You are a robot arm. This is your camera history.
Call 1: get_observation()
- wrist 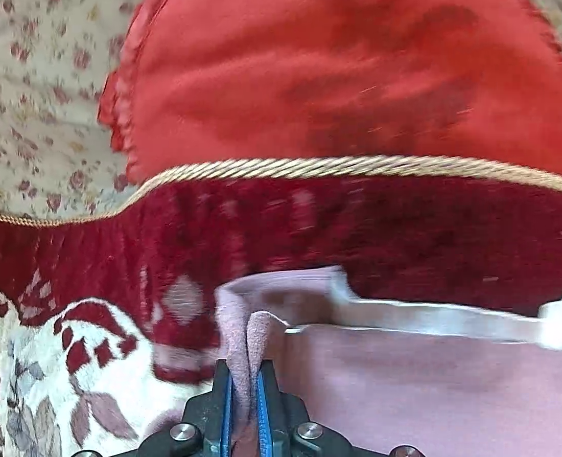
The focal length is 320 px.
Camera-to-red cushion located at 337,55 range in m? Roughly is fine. roughly 0.14 m
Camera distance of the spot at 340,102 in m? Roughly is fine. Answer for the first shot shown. roughly 0.15 m
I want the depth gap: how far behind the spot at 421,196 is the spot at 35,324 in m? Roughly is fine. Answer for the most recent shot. roughly 0.12 m
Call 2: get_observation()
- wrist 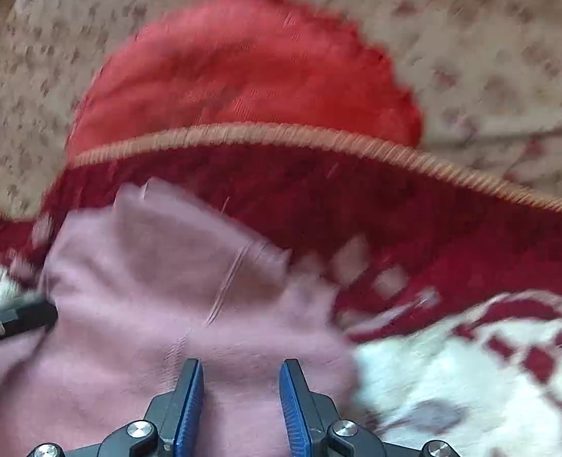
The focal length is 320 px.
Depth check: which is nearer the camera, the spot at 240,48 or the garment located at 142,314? the garment located at 142,314
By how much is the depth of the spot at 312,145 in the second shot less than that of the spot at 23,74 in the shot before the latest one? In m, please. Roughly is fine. 0.07 m
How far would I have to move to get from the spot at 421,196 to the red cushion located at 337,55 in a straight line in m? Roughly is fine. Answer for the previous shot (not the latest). roughly 0.08 m
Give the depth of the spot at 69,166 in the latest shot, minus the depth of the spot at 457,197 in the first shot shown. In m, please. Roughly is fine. 0.12 m
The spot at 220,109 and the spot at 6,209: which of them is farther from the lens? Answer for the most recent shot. the spot at 6,209
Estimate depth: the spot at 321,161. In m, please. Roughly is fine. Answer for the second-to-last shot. roughly 0.16 m
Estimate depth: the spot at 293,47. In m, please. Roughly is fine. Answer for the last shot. roughly 0.23 m
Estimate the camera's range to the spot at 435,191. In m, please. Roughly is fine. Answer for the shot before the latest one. roughly 0.14 m
